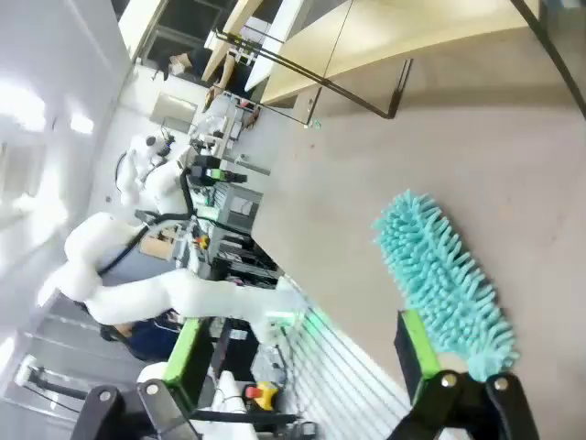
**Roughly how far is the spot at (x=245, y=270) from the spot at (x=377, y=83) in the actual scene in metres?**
2.03 m

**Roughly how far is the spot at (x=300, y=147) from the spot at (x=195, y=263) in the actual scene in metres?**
1.82 m

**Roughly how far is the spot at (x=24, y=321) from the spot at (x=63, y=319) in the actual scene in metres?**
0.73 m

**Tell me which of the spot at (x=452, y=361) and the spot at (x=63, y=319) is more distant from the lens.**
The spot at (x=63, y=319)

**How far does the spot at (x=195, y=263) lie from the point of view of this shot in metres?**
2.53 m

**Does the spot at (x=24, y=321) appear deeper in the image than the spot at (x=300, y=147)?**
Yes

